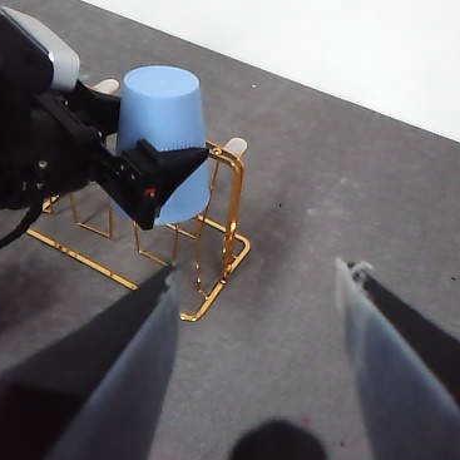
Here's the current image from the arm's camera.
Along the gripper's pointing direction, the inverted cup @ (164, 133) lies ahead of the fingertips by 23.6 centimeters.
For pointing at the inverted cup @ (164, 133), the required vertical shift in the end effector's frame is down.
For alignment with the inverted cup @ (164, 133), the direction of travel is left.
